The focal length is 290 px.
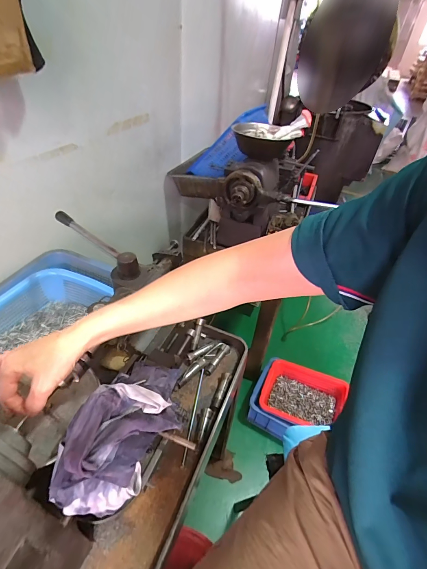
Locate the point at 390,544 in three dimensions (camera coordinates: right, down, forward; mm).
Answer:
(163, 239, 271)

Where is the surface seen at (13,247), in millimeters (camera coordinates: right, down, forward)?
(-483, -89, 710)

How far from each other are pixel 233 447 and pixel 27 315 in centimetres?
90.9

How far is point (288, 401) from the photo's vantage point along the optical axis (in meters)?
1.192

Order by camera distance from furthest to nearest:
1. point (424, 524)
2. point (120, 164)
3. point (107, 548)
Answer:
1. point (120, 164)
2. point (107, 548)
3. point (424, 524)

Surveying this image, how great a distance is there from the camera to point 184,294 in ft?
1.119

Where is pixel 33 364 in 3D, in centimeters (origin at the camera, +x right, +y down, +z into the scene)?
(-19.3, 8.6, 31.4)

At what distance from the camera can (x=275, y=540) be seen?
326 mm

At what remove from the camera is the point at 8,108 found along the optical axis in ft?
1.986

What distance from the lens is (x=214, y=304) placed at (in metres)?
0.358

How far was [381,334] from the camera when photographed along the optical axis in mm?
253

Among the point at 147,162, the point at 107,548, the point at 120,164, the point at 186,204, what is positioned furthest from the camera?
the point at 186,204

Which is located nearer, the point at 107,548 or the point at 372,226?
the point at 372,226

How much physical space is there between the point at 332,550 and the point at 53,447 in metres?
0.340

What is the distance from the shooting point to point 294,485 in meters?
0.367

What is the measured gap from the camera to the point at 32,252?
2.472 feet

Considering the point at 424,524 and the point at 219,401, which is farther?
the point at 219,401

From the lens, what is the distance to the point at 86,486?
0.305 m

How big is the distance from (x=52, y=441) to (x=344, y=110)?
2.118 metres

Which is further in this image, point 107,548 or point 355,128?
point 355,128

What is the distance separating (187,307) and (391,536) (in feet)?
0.962

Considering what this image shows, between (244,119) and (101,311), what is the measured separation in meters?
0.988

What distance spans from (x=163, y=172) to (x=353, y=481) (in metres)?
1.178
